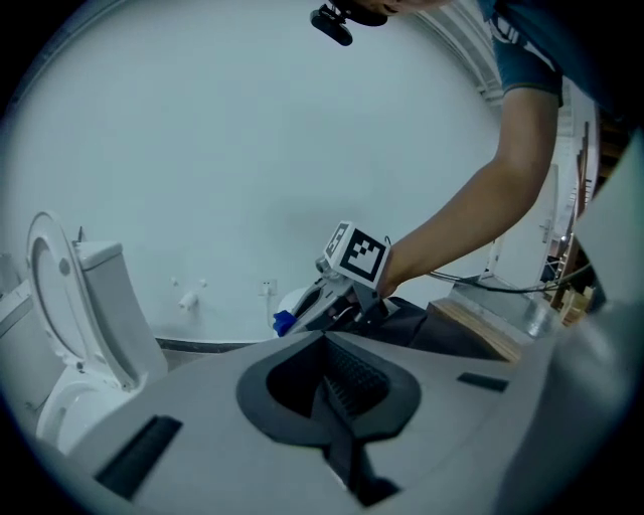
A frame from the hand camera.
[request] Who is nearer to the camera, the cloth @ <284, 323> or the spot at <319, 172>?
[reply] Pretty sure it's the cloth @ <284, 323>.
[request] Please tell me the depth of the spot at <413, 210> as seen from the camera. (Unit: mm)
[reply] Looks like 782 millimetres.
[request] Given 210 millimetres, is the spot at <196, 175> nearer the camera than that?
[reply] no
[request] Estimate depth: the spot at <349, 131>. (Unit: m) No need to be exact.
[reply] That's 0.55 metres.
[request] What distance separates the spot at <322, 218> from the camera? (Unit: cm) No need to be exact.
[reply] It's roughly 65 centimetres from the lens.
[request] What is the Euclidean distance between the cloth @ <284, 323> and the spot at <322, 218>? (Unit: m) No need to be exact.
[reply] About 0.51 metres apart.
